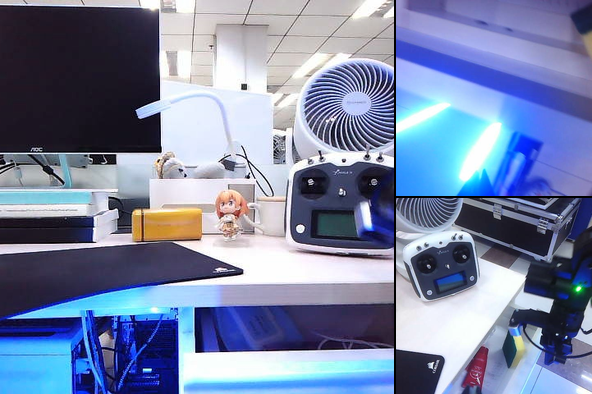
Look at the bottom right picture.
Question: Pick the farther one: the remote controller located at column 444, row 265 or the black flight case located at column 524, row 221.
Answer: black flight case

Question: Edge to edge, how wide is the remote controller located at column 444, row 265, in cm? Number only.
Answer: 17.5

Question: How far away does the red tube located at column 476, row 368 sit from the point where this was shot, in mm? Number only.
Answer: 576

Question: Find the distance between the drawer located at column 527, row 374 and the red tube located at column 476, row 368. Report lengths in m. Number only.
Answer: 0.171

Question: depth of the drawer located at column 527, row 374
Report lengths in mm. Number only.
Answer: 460

